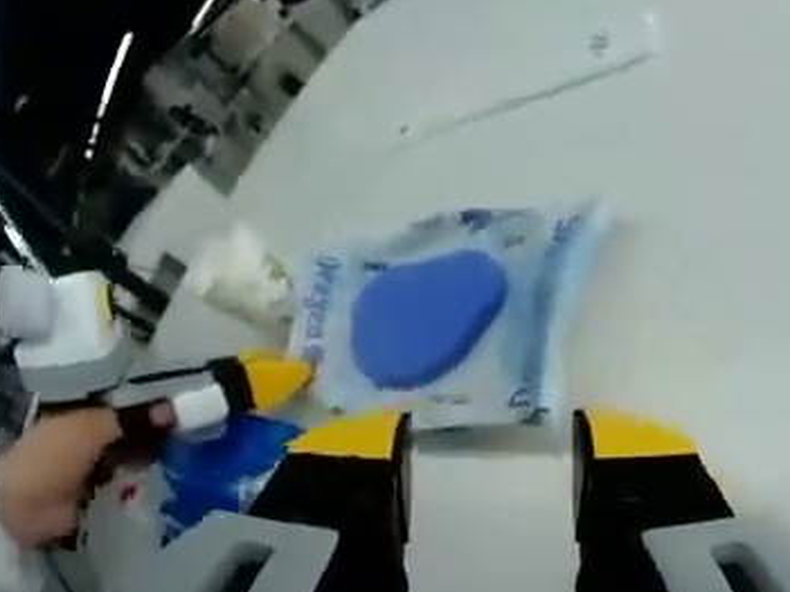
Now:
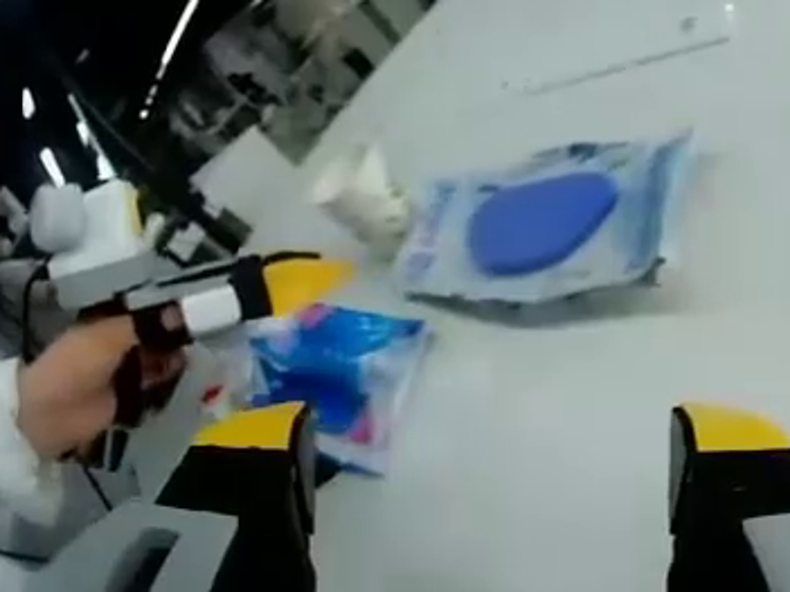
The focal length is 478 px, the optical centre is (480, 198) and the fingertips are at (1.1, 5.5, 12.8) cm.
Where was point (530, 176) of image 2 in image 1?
[418, 252]
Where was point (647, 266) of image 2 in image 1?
[530, 409]
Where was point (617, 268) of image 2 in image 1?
[501, 400]
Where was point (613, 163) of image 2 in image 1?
[507, 239]
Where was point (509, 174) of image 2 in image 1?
[396, 248]
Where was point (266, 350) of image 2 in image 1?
[168, 461]
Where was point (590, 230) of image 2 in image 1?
[476, 336]
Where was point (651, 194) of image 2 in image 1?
[541, 300]
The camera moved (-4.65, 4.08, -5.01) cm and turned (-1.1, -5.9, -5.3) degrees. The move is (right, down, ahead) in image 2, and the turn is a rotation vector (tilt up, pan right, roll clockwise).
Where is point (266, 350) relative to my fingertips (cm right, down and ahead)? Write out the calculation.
In image 1: (168, 461)
Lens distortion: too large to triangulate
Depth ≈ 31.0 cm
Right of the camera ≈ -15.5 cm
Down from the camera ≈ 11.0 cm
From the fingertips = (right, down, depth) − fingertips = (-15.5, 11.0, 31.0) − (1.1, 5.5, 12.8) = (-16.6, 5.5, 18.2) cm
Would closing now pinch that exact spot? no
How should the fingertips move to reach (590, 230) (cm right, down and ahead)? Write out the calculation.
In image 1: (476, 336)
Lens distortion: small
Without the rotation = (476, 336) rotated by (1.1, 5.9, 5.3) degrees = (513, 328)
Parallax in y = 328 − 230 = 98 px
Pixels from centre = 328 − 198 = 130 px
Depth = (focal length × move down − pixels from centre × move ahead) ÷ parallax = (478 × 4.08 − 130 × (-5.01)) ÷ 98 = (1950.24 − (-651.3)) ÷ 98 = 2601.54 ÷ 98 = 26.5 cm
Right of the camera = (x − centre x) × depth ÷ focal length = (590 − 480) × 26.5 ÷ 478 = 6.1 cm
Down from the camera = (y − centre y) × depth ÷ focal length = (230 − 198) × 26.5 ÷ 478 = 1.8 cm
From the fingertips = (right, down, depth) − fingertips = (6.1, 1.8, 26.5) − (1.1, 5.5, 12.8) = (5.0, -3.7, 13.7) cm
Would closing now pinch that exact spot? no
